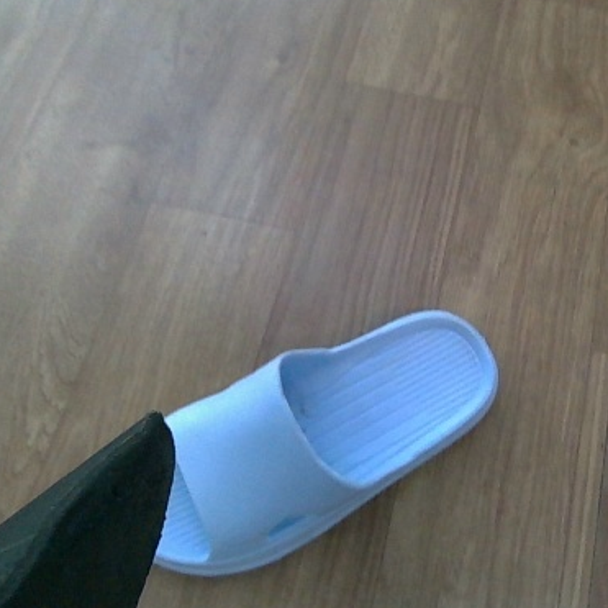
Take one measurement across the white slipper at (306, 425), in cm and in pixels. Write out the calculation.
Physical size ≈ 10.1 cm
Edge pixels: (272, 360), (352, 511)
Size in the image = √((352 - 272)² + (511 - 360)²) = 171 px
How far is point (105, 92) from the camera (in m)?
0.516
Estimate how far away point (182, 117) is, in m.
0.508
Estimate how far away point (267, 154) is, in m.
0.497
